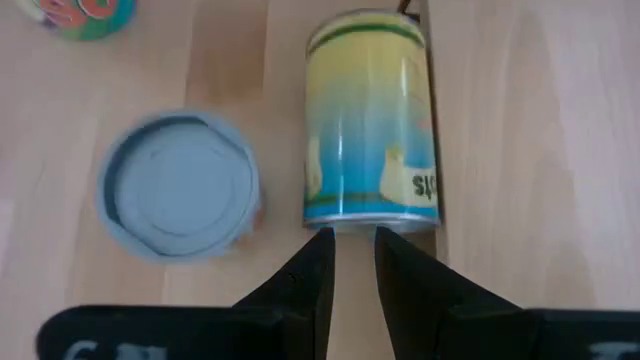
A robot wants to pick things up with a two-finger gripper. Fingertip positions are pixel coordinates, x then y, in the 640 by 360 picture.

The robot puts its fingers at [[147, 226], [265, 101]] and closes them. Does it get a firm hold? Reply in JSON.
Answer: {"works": false, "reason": "finger_hits_object"}

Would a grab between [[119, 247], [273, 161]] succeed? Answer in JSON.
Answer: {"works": true}

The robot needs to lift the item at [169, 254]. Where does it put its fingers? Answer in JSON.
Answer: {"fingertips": [[137, 268], [255, 137]]}

